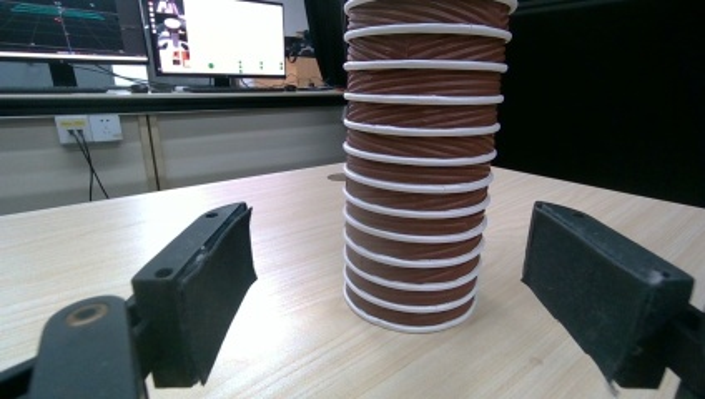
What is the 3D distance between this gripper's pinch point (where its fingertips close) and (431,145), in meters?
0.077

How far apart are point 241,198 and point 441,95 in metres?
0.334

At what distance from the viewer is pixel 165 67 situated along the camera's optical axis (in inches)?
60.27

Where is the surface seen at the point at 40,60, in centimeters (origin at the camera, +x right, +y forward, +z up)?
(-115.0, 132.0, 51.4)

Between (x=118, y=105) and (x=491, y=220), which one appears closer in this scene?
(x=491, y=220)

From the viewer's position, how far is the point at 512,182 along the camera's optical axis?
1.735 ft

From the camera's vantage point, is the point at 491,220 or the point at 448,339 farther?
the point at 491,220

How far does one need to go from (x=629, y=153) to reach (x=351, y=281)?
69.5 cm

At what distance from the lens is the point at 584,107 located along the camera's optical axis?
0.707m

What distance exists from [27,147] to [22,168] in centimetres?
6.9

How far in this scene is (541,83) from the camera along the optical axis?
0.757 m

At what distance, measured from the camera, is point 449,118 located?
17.3 cm

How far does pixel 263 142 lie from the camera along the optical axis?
152.9cm

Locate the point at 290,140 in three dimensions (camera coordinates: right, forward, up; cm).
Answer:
(-27.7, 159.6, 26.3)

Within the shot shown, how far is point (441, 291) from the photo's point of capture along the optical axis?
201 mm

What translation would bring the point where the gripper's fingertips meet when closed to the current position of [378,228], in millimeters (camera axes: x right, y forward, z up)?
(4, 83, -8)

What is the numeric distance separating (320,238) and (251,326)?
0.431ft

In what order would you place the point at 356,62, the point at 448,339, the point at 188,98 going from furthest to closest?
the point at 188,98, the point at 448,339, the point at 356,62

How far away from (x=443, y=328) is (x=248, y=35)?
177.8 cm

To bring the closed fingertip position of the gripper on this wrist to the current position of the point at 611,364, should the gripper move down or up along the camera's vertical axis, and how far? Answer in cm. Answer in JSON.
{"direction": "down", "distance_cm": 2.6}

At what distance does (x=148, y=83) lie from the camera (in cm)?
152.8

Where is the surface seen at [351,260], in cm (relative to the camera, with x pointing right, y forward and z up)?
(-0.1, 22.1, -3.7)

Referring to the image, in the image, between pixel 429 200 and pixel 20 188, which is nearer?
pixel 429 200

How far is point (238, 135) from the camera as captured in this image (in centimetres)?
145.9

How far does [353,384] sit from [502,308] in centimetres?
11.4

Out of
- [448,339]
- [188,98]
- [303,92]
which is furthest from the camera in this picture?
[303,92]

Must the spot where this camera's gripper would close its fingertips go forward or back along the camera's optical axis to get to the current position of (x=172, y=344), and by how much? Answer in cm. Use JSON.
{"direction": "back", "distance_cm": 4.6}
